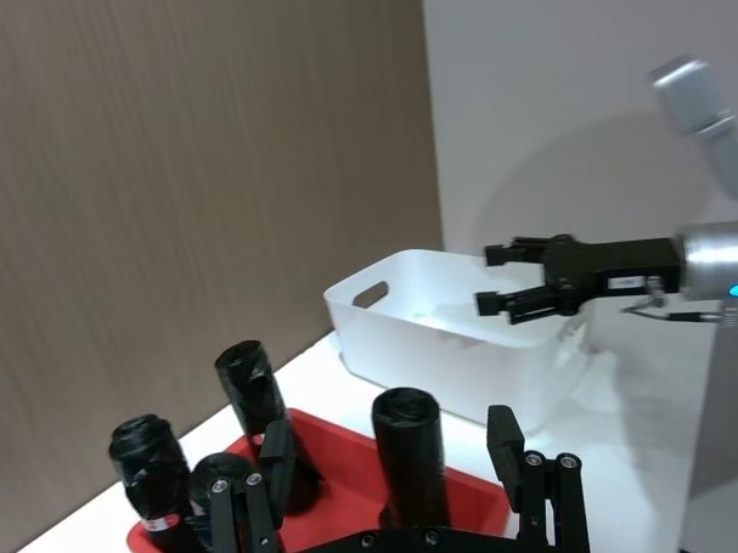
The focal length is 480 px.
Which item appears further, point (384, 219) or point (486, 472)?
point (384, 219)

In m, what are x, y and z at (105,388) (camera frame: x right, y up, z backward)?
(-0.273, -0.116, -0.495)

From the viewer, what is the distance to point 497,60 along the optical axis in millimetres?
796

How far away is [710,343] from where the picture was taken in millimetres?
614

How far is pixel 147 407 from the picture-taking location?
1.753 feet

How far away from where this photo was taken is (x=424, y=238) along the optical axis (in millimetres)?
951

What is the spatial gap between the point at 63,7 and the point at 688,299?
57.1cm

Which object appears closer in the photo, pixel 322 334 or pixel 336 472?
pixel 336 472

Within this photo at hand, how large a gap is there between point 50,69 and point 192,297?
263 millimetres

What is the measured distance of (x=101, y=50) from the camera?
17.78 inches

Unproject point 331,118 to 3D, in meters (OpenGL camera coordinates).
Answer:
(-0.056, 0.233, -0.705)

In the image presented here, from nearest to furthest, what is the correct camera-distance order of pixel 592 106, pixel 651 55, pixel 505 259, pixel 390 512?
pixel 390 512
pixel 505 259
pixel 651 55
pixel 592 106

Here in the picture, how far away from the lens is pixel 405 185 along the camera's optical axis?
87.3cm

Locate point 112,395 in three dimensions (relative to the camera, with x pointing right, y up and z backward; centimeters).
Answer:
(-26.9, -12.5, -50.1)

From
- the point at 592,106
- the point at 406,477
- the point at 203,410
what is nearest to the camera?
the point at 406,477

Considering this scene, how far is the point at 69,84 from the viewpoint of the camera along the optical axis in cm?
43.4

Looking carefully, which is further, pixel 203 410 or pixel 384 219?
pixel 384 219

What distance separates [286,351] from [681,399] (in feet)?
1.63

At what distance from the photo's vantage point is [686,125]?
28.9 centimetres

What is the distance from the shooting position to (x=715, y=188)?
678 mm

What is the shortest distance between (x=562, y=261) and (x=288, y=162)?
0.41 meters

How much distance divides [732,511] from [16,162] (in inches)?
45.89

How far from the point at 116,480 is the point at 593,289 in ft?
1.69
